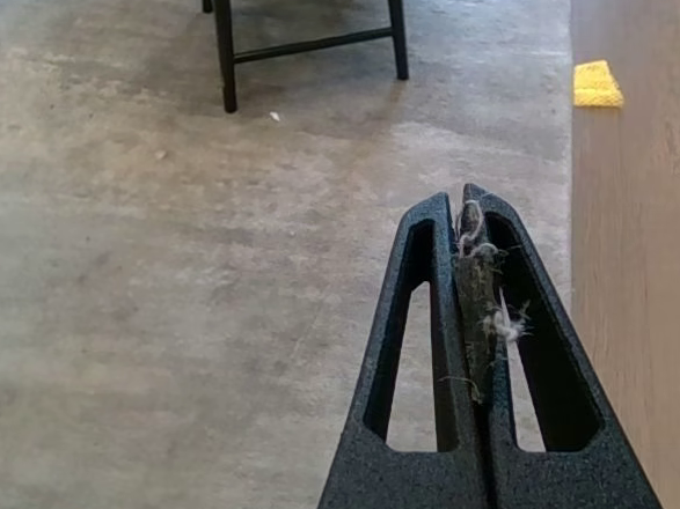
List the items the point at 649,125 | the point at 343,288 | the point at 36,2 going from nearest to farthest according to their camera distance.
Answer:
1. the point at 343,288
2. the point at 649,125
3. the point at 36,2

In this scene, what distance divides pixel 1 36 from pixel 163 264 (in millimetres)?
850

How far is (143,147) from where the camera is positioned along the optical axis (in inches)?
63.65

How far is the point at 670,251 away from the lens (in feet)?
4.622

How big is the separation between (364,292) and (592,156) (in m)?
0.597

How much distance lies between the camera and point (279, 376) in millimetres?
1275

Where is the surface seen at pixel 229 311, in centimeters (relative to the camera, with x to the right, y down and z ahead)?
(-19.5, 10.3, 135.6)

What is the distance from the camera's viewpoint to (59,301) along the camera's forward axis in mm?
1383

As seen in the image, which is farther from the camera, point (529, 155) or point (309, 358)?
point (529, 155)

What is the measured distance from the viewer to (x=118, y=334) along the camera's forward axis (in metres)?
1.335

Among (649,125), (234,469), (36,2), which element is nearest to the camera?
(234,469)

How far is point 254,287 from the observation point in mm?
1386

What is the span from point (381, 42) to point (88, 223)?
0.802 m

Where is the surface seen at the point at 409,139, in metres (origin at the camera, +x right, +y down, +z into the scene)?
(0.149, -0.245, 1.607)

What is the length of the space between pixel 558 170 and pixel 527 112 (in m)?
0.182

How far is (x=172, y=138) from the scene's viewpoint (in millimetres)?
1629

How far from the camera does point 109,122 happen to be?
1665 millimetres

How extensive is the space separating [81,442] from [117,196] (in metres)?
0.522

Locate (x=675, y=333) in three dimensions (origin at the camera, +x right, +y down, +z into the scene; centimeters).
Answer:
(59.8, 14.2, 129.8)

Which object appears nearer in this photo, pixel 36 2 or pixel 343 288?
pixel 343 288

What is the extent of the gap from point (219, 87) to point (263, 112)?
134 mm

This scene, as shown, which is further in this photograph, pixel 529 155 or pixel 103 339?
pixel 529 155

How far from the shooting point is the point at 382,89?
1703 millimetres
